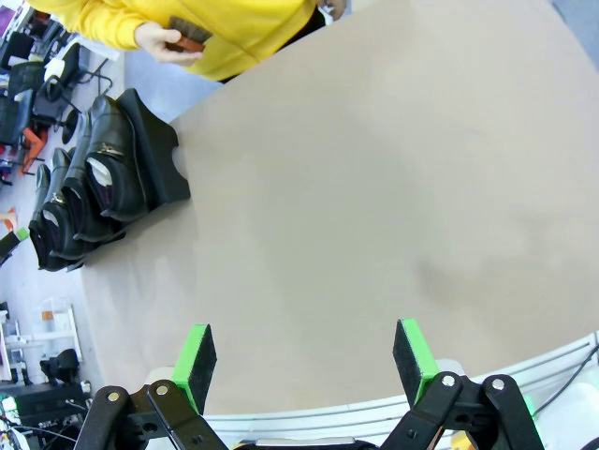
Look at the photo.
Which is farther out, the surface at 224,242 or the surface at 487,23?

The surface at 224,242, by depth.

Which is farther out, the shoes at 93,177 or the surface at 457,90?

The shoes at 93,177, by depth.

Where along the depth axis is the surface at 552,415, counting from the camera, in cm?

Close to 38.6cm.

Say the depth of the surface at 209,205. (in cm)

59.7cm from the camera.

